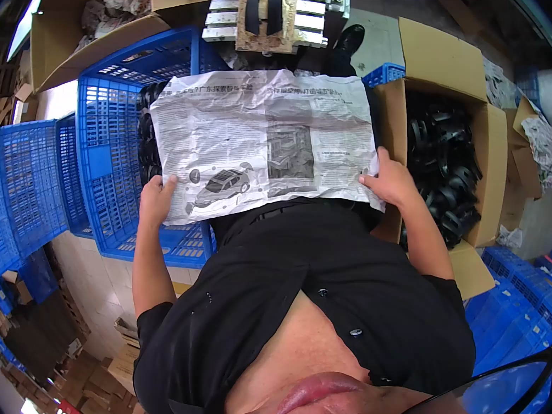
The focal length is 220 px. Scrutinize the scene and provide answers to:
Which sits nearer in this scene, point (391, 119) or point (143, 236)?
point (143, 236)

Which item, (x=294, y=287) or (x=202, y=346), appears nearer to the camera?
(x=202, y=346)

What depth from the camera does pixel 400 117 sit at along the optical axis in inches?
17.36

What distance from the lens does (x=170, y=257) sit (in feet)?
1.913

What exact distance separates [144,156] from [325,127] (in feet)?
2.450

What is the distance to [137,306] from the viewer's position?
13.75 inches

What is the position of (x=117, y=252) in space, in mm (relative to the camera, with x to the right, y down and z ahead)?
(-551, 157, 600)

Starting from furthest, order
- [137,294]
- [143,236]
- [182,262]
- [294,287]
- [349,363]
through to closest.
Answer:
[182,262] → [143,236] → [137,294] → [294,287] → [349,363]

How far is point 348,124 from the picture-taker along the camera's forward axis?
0.462 metres

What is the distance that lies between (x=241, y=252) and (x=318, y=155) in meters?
0.287

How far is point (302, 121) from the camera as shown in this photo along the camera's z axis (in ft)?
1.482

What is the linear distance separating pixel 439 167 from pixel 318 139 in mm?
422

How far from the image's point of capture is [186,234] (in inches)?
28.96

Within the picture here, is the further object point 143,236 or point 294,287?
point 143,236

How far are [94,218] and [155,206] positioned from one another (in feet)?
1.268

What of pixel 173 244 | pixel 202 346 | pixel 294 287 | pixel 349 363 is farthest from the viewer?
pixel 173 244

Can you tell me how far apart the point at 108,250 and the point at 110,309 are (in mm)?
1687

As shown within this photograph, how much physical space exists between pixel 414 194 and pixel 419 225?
62 mm

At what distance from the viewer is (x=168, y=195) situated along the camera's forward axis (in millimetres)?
459

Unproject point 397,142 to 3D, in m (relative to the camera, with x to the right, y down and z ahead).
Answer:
(0.306, -0.163, 0.476)

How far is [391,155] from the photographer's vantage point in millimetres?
503

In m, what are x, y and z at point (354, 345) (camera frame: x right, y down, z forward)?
(0.069, 0.120, 0.154)

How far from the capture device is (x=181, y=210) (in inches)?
18.68
